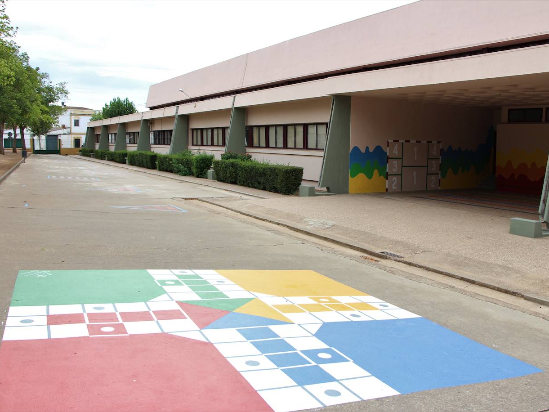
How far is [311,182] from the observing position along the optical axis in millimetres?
22409

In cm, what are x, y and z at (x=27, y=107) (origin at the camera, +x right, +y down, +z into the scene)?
(-2016, -802, 4057)

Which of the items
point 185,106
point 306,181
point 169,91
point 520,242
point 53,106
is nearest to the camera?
point 520,242

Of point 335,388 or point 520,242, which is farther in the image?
point 520,242

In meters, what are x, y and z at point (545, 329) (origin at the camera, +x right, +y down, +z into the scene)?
(3.47, 1.57, 6.24)

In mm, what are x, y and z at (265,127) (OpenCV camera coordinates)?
(-452, -4170, 26341)

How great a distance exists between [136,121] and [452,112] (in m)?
35.3

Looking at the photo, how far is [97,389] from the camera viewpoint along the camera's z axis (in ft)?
13.0

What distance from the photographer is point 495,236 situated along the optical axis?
11.1 metres

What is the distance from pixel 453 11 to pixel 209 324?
629 inches

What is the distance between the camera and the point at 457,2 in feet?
56.3

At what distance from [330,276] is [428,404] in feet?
14.1

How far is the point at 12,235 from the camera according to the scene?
33.1ft

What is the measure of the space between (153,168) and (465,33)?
26661 mm

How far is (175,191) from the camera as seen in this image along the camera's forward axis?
21413mm

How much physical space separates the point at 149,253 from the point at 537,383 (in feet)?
21.7

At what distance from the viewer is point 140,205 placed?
16.1 meters

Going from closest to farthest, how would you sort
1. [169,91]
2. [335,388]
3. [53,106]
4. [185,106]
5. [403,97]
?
[335,388]
[403,97]
[185,106]
[169,91]
[53,106]

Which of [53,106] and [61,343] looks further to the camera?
[53,106]

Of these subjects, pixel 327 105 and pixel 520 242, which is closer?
pixel 520 242

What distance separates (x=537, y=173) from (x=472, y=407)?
2029cm

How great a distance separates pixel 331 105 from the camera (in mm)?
19617

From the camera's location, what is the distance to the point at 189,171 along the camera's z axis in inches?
1217
